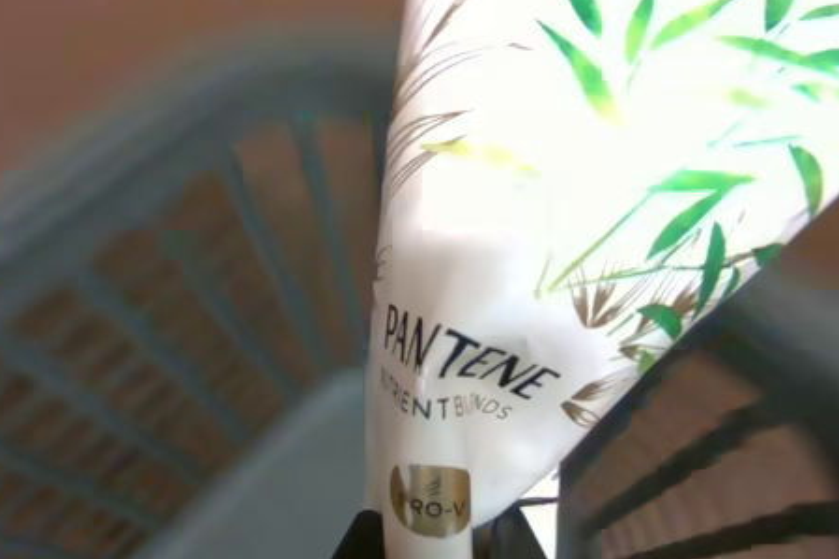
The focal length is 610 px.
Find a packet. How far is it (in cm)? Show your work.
Position in the image: (636, 128)
Edge pixels: (400, 63), (698, 318)
Apparent size = sqrt((698 - 400)**2 + (318 - 63)**2) = 392 px
True size ~ 5.0 cm
Distance from the camera = focal length * true size / apparent size = 610 * 5.0 / 392 = 7.8 cm
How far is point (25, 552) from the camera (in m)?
0.305
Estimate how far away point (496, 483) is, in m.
0.076
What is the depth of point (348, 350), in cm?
41.4
